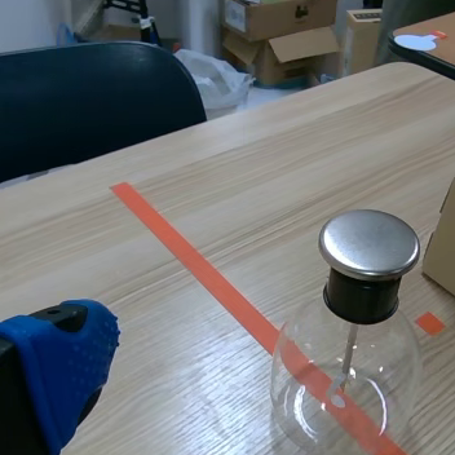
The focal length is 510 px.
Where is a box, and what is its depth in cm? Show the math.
Pixel: (257, 22)
Endpoints: (222, 16), (335, 16)
Size in pixels = 335 - 222 = 113 px
Real size ≈ 47.4 cm
Distance from the camera = focal length * real size / size in pixels = 510 * 47.4 / 113 = 213.9 cm
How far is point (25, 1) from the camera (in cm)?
152.5
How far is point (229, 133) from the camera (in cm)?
61.0
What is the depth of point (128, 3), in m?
2.058
